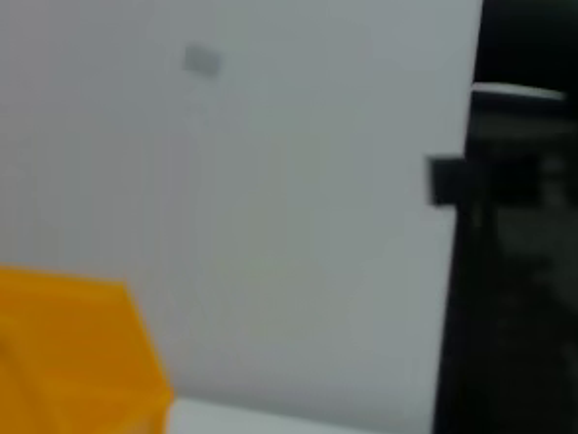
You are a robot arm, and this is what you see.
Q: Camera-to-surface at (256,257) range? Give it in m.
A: Roughly 0.910 metres from the viewpoint.
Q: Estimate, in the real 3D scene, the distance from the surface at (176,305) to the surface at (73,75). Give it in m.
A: 0.197 metres
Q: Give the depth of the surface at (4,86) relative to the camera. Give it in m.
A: Roughly 0.932 metres.
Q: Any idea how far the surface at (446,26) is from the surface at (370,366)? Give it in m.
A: About 0.259 metres apart.
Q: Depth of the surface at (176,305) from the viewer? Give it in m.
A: Maybe 0.924 metres.
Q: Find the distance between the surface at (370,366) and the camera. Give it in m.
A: It's roughly 0.903 metres from the lens.
